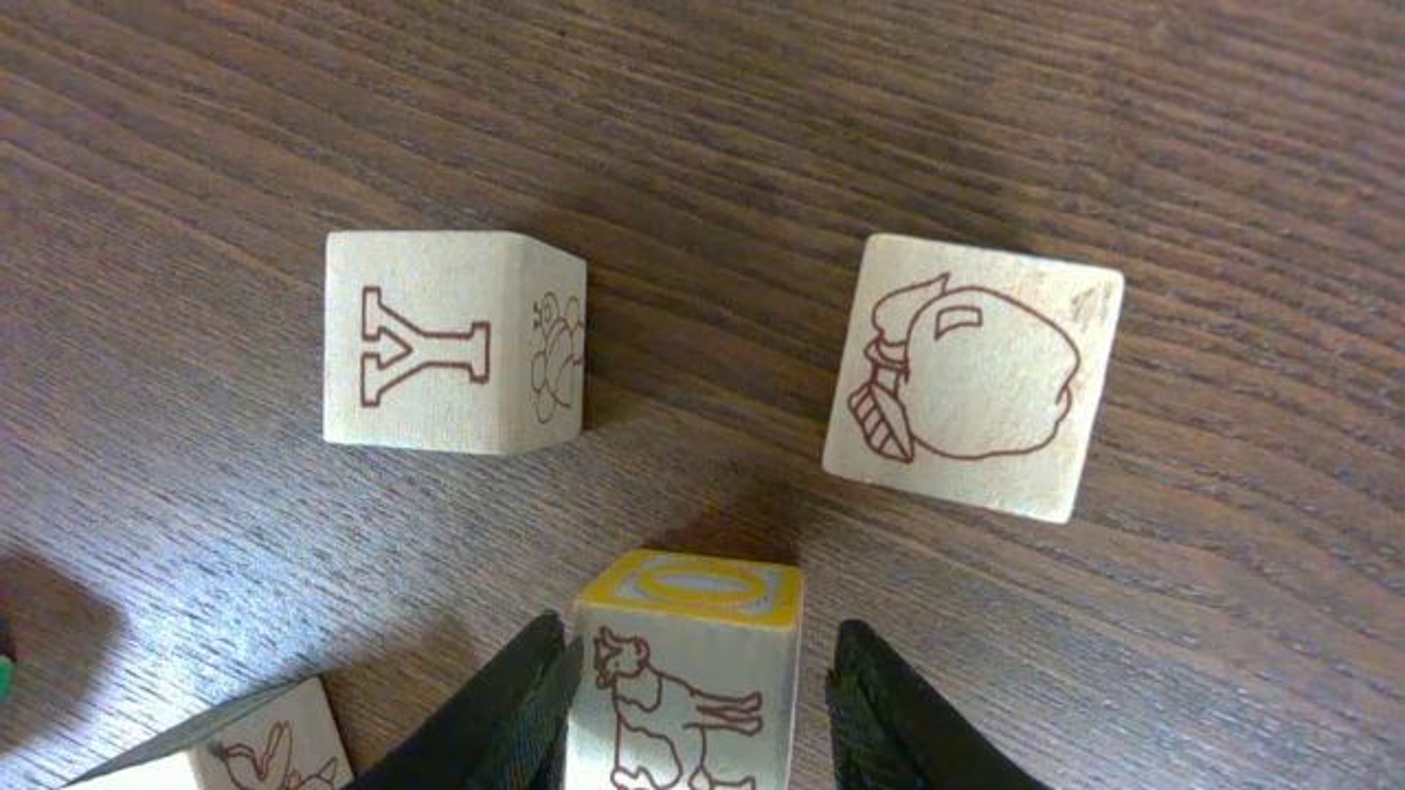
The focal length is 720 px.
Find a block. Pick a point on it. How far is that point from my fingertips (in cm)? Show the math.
Where the fingertips would meet: at (694, 654), depth ~ 9.5 cm
Block: at (982, 325), depth ~ 8.4 cm
Forward = object depth - fingertip depth = 8.4 - 9.5 = -1.1 cm
Right of the fingertips ~ 3.4 cm
Down from the fingertips ~ -4.3 cm
Total distance = sqrt(forward**2 + right**2 + down**2) = sqrt((-1.1)**2 + 3.4**2 + (-4.3)**2) = 5.6 cm
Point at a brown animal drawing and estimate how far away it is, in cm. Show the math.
Position in the image: (666, 712)
Edges: (613, 708), (760, 708)
Span in pixels = 760 - 613 = 147 px
Actual span ~ 1.9 cm
Depth = focal length * actual span / span in pixels = 720 * 1.9 / 147 = 9.3 cm
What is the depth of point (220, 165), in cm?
14.0
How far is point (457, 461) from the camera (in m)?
0.131
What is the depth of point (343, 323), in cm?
10.0
